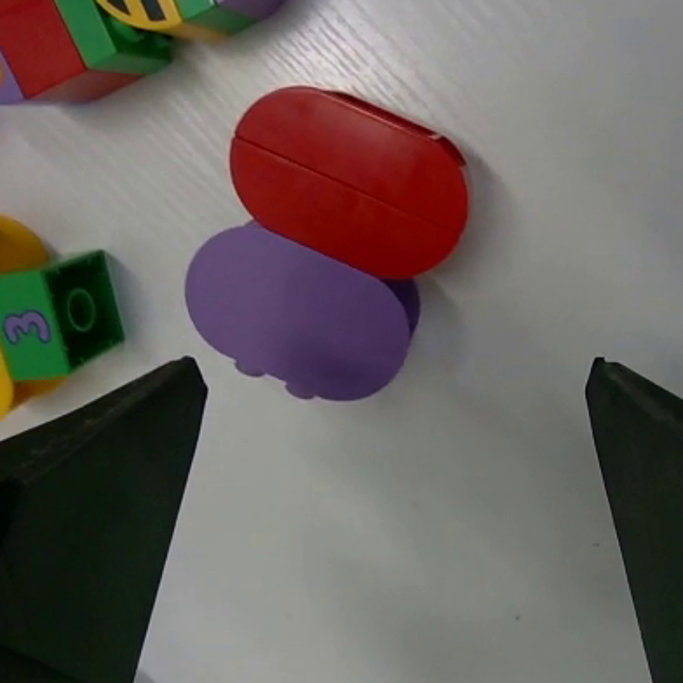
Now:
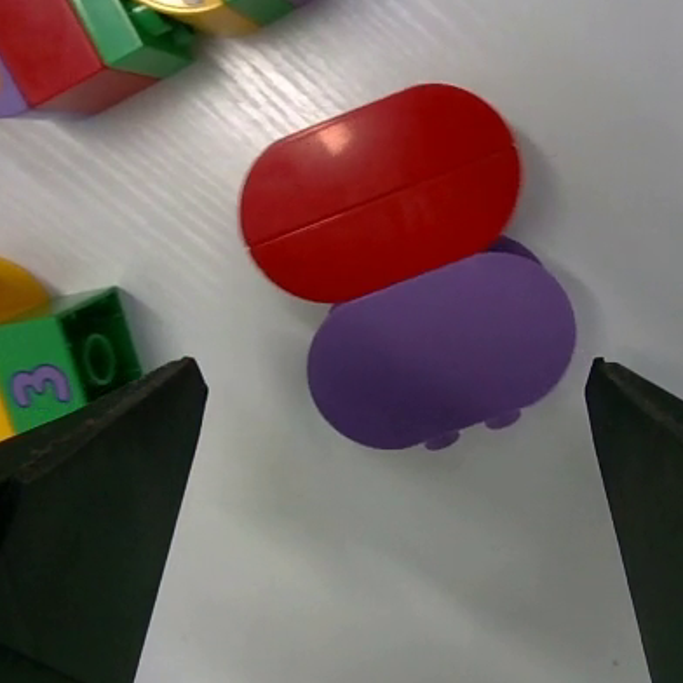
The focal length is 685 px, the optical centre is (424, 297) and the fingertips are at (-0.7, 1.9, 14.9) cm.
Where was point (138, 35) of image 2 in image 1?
[113, 43]
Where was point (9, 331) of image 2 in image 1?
[5, 280]
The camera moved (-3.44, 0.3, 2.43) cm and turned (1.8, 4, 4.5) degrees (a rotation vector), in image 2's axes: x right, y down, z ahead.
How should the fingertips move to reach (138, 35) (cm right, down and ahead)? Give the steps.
In image 1: (113, 43)
Lens distortion: small
With the camera's turn undone = (113, 43) rotated by (-1.8, -4, -4.5) degrees = (38, 86)
Shift in x = 38 - 138 = -100 px
Pixels from centre = 38 - 424 = -386 px
Depth = (focal length * move right - pixels from centre * move ahead) / shift = (685 * (-3.44) - (-386) * 2.43) / (-100) = (-2356.4 - (-937.98)) / (-100) = -1418.42 / (-100) = 14.2 cm
Right of the camera = (x - centre x) * depth / focal length = (138 - 424) * 14.2 / 685 = -5.9 cm
Down from the camera = (y - centre y) * depth / focal length = (35 - 297) * 14.2 / 685 = -5.4 cm
From the fingertips = (right, down, depth) - fingertips = (-5.9, -5.4, 14.2) - (-0.7, 1.9, 14.9) = (-5.2, -7.3, -0.7) cm
Between the fingers? no
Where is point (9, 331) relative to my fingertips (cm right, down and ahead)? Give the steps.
In image 1: (5, 280)
Lens distortion: small
With the camera's turn undone = (5, 280) rotated by (-1.8, -4, -4.5) degrees = (-63, 338)
Shift in x = -63 - 9 = -72 px
Pixels from centre = -63 - 424 = -487 px
Depth = (focal length * move right - pixels from centre * move ahead) / shift = (685 * (-3.44) - (-487) * 2.43) / (-72) = (-2356.4 - (-1183.41)) / (-72) = -1172.99 / (-72) = 16.3 cm
Right of the camera ~ -10.0 cm
Down from the camera ~ 0.8 cm
From the fingertips = (right, down, depth) - fingertips = (-10.0, 0.8, 16.3) - (-0.7, 1.9, 14.9) = (-9.3, -1.1, 1.4) cm
Between the fingers? no
